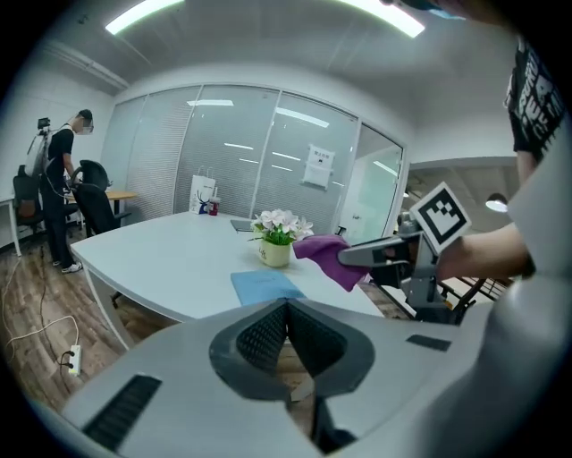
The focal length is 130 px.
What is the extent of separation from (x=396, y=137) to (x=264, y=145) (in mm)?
2030

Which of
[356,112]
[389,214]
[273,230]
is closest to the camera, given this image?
[273,230]

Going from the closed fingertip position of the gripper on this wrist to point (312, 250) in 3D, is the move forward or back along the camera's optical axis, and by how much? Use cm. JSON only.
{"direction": "forward", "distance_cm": 12.6}

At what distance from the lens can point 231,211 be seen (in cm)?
160.6

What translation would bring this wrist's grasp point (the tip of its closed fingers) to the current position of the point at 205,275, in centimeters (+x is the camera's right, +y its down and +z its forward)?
(-21.6, 6.4, 20.0)

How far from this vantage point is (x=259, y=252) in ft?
1.568

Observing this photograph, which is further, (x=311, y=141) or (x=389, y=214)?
(x=389, y=214)

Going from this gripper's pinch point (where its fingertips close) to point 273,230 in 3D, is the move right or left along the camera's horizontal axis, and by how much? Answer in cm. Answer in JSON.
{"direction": "left", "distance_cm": 4.6}

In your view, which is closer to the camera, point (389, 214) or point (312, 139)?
point (312, 139)

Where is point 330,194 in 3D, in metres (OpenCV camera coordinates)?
(0.576, -0.464, 1.656)

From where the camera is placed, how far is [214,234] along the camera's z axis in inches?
23.68

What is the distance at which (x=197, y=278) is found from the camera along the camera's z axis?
29.0 cm

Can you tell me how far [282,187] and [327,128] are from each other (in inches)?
39.07

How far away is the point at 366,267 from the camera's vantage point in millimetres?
191

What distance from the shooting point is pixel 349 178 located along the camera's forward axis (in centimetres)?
160.8

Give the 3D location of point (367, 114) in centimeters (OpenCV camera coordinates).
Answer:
(119.4, -168.1, 141.5)

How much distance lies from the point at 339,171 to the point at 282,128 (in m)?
0.891

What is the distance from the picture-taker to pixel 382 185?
6.090ft

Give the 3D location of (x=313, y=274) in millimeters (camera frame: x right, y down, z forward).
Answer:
(98, 154, 457)

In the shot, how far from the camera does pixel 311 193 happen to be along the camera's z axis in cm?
163.4

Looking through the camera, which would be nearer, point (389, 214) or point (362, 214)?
point (389, 214)

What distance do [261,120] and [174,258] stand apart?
178.5 centimetres

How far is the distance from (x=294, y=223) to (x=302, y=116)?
1.739 metres

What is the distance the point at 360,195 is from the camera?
197.5 cm

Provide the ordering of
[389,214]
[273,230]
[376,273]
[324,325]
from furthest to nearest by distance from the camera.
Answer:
1. [389,214]
2. [273,230]
3. [376,273]
4. [324,325]

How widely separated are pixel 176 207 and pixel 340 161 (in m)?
2.294

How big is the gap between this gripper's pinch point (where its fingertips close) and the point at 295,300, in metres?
0.007
